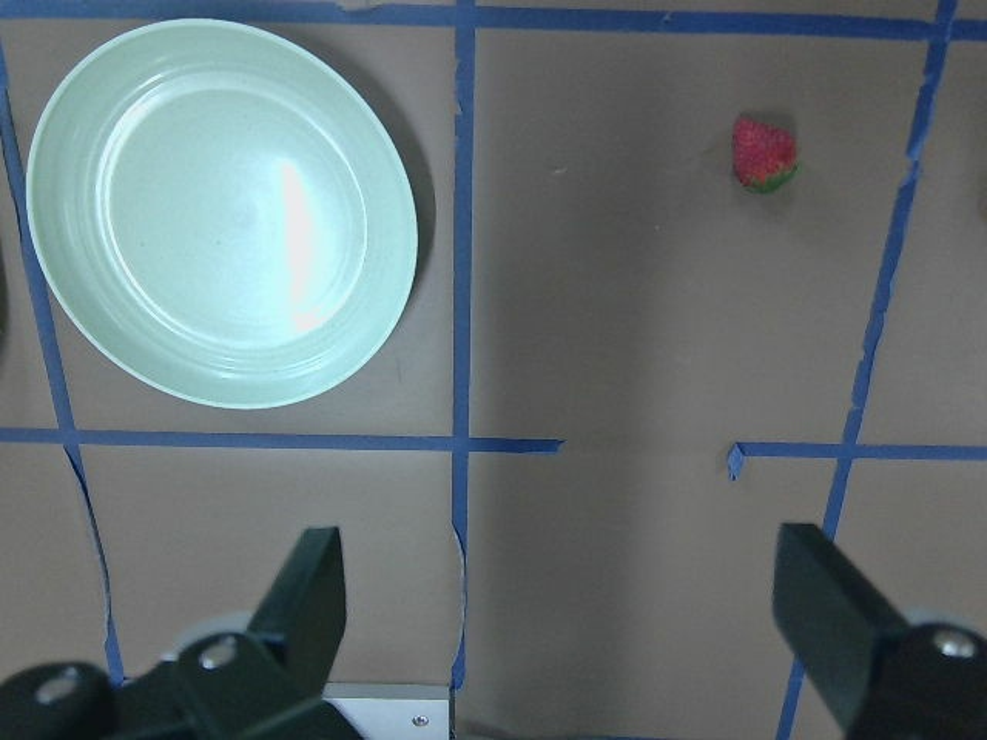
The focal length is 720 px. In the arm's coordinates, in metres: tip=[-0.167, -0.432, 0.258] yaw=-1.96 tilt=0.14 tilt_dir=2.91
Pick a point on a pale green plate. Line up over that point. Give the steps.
Pale green plate: at (221, 208)
Where the gripper would land: (525, 279)
Gap right in the picture ~ -0.161 m
Gap up in the picture ~ 0.043 m
Picture right, in the arm's axes = (cos(yaw), sin(yaw)) = (cos(-1.96), sin(-1.96)) = (-0.379, -0.925)
Picture up, in the arm's axes = (-sin(yaw), cos(yaw)) = (0.925, -0.379)
Move = gap right * picture right + gap up * picture up = -0.161 * (-0.379, -0.925) + 0.043 * (0.925, -0.379) = (0.101, 0.133) m
Goal = tip + move = (-0.167, -0.432) + (0.101, 0.133) = (-0.066, -0.299) m
Distance to move = sqrt(0.101**2 + 0.133**2) = 0.167 m
Lined up to begin with (within 0.02 m)? 0.167 >= 0.02, so no
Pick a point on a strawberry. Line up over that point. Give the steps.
Strawberry: at (765, 165)
Where the gripper would land: (525, 279)
Gap right in the picture ~ 0.119 m
Gap up in the picture ~ 0.062 m
Picture right, in the arm's axes = (cos(yaw), sin(yaw)) = (cos(-1.96), sin(-1.96)) = (-0.379, -0.925)
Picture up, in the arm's axes = (-sin(yaw), cos(yaw)) = (0.925, -0.379)
Move = gap right * picture right + gap up * picture up = 0.119 * (-0.379, -0.925) + 0.062 * (0.925, -0.379) = (0.012, -0.134) m
Goal = tip + move = (-0.167, -0.432) + (0.012, -0.134) = (-0.155, -0.566) m
Distance to move = sqrt(0.012**2 + (-0.134)**2) = 0.135 m
Lined up to begin with (within 0.02 m)? 0.135 >= 0.02, so no
